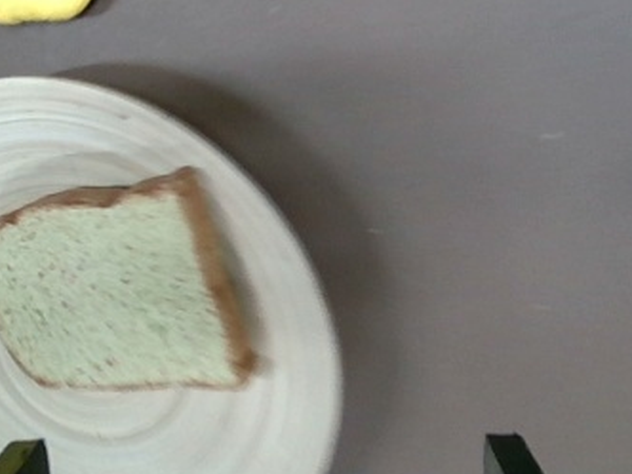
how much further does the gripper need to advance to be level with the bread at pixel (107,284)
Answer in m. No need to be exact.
0.21 m

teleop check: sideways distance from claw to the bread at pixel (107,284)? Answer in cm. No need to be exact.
left 9 cm

